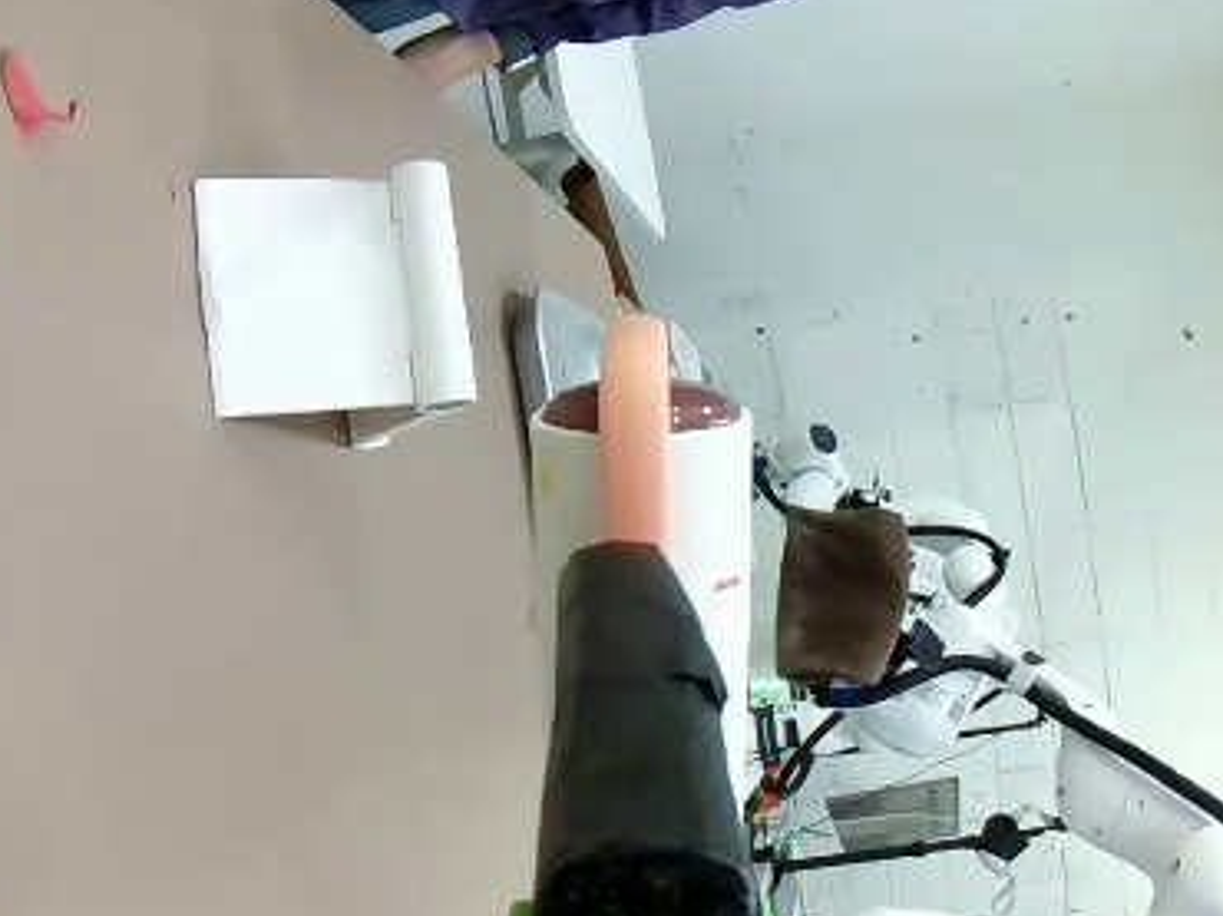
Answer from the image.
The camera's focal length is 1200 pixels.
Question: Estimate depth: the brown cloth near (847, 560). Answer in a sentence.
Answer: The brown cloth near (847, 560) sits 41.4 in from the camera.

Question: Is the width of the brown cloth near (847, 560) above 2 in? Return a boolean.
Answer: true

